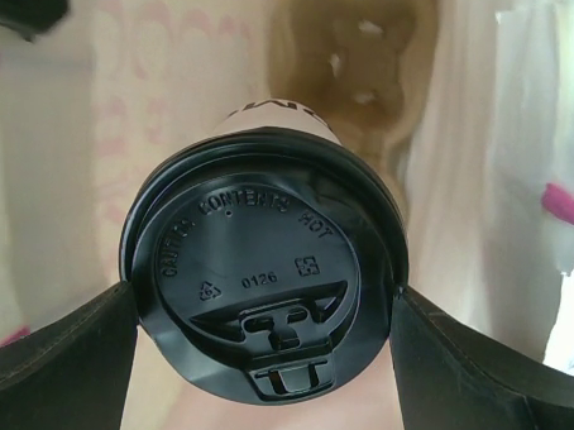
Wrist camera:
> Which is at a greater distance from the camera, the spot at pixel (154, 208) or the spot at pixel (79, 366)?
The spot at pixel (154, 208)
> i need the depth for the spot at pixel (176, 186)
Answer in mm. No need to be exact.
Approximately 135 mm
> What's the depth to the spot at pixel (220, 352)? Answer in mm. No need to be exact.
Approximately 147 mm
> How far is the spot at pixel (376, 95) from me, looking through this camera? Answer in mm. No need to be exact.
Approximately 339 mm
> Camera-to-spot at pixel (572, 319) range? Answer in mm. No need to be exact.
Approximately 325 mm
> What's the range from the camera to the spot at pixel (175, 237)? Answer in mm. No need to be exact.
Approximately 138 mm
